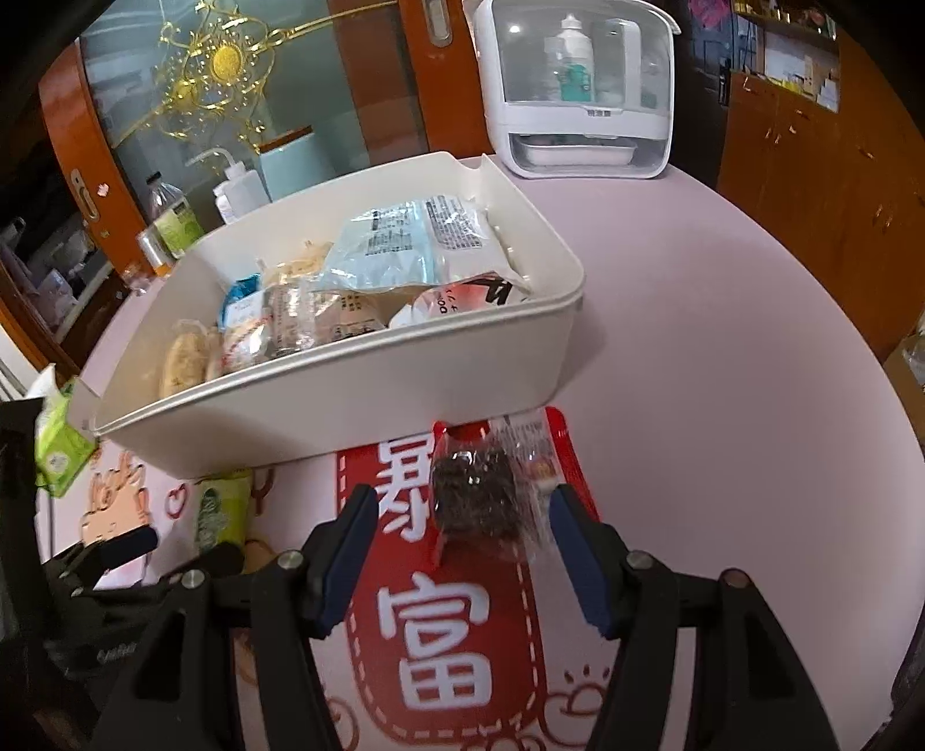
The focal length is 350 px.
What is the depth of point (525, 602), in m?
0.14
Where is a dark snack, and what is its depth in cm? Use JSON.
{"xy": [473, 483], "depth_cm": 16.4}
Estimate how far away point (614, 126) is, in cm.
31.4
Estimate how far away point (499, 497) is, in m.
0.16
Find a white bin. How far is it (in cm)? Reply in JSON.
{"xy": [467, 366], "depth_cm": 15.4}
